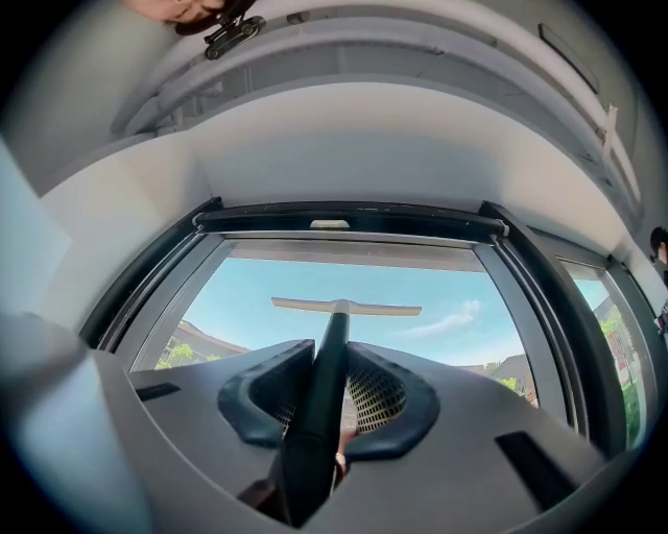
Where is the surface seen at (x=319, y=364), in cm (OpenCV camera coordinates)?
(-0.7, 6.8, 9.6)

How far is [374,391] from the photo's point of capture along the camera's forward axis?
0.230ft

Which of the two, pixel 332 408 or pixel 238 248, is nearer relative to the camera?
pixel 332 408

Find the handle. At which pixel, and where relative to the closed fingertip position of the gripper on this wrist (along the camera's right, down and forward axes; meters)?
(325,387), offset (0.004, 0.020, -0.027)

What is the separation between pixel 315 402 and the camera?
0.069 m

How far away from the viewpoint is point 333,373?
90mm

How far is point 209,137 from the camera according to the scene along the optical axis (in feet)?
1.068

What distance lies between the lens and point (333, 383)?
83mm

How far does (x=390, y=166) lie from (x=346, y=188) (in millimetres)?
133

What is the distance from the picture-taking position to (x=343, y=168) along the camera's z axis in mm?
376

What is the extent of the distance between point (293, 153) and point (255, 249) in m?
0.296

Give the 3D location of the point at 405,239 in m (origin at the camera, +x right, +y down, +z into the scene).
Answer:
(0.196, -0.065, 0.389)

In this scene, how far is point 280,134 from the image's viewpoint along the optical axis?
0.326 meters

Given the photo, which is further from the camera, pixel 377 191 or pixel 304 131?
pixel 377 191

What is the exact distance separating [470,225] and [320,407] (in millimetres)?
405

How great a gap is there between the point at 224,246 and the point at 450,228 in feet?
2.062

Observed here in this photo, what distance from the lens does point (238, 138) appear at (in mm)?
334

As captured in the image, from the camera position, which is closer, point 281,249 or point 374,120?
point 374,120

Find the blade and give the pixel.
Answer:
(344, 306)
